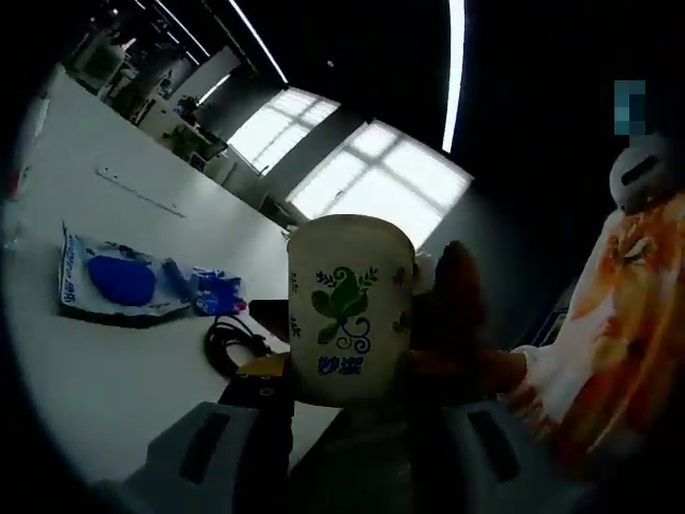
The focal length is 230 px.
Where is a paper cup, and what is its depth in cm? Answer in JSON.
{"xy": [350, 311], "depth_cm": 9.1}
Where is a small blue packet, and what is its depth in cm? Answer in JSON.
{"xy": [217, 290], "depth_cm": 35.5}
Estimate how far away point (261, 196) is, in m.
3.196
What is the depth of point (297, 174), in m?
3.122
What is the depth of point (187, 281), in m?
0.269
